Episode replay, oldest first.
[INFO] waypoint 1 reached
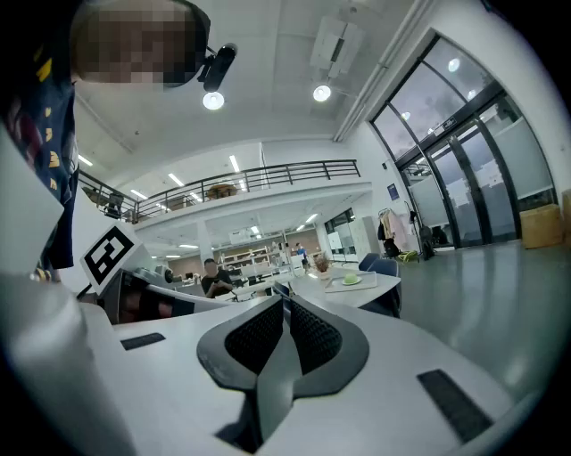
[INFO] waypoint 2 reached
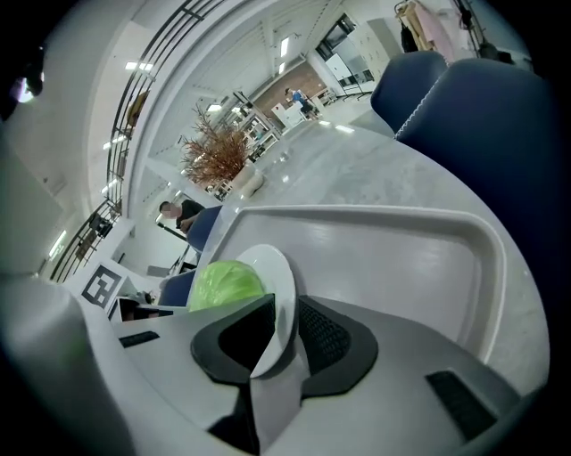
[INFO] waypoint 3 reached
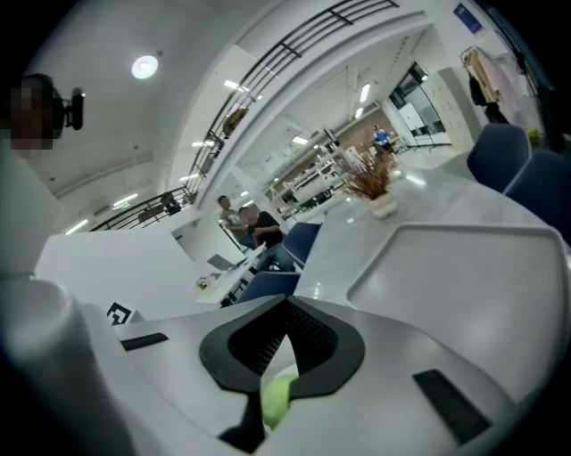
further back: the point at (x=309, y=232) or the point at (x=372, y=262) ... The point at (x=309, y=232)
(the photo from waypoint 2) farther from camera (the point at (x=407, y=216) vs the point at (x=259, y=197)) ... The point at (x=259, y=197)
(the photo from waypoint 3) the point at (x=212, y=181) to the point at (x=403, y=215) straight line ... 4.1 metres
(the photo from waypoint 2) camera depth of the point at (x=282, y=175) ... 0.4 metres
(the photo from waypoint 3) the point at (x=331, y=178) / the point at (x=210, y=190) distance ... 3.3 metres
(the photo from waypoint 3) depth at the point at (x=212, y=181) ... 3.3 metres
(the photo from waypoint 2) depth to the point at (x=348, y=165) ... 0.2 metres
